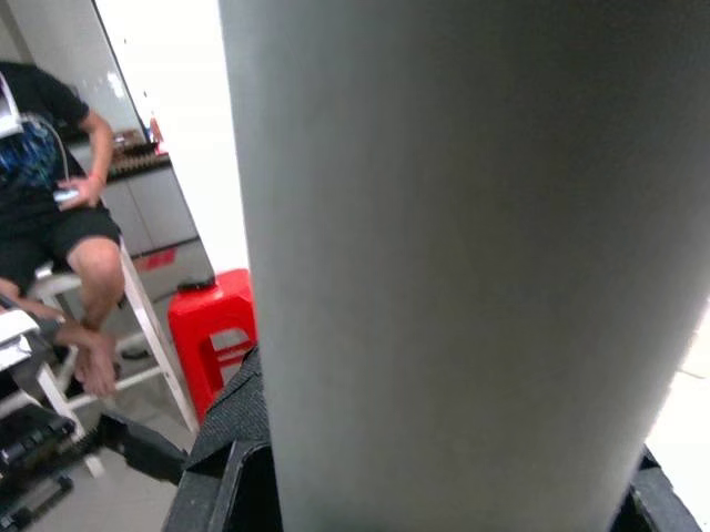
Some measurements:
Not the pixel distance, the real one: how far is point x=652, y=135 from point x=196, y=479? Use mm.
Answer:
~69 mm
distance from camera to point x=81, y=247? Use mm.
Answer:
~1131 mm
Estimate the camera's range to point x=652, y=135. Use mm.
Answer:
~38 mm
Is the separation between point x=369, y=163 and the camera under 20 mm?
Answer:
No
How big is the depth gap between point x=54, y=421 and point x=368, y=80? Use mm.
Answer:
~204 mm
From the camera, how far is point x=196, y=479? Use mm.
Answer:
~64 mm
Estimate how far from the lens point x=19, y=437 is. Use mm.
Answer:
~233 mm
